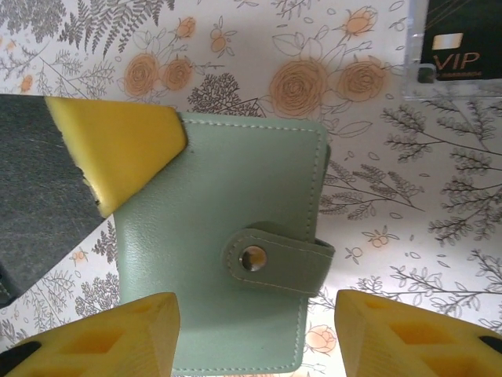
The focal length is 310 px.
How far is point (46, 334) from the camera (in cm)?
6.7
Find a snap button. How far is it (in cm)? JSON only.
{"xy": [253, 257], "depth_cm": 10.8}
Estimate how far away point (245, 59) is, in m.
0.226
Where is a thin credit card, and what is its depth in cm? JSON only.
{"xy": [463, 35], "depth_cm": 14.3}
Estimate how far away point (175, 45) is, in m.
0.256
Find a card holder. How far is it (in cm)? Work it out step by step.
Location: (218, 232)
Edge pixels: (119, 247), (316, 240)
Span in pixels = √((316 − 119)² + (247 − 240)²) = 197 px
Real span ≈ 7.3 cm
Depth = focal length × real span ÷ span in pixels = 310 × 7.3 ÷ 197 = 11.5 cm
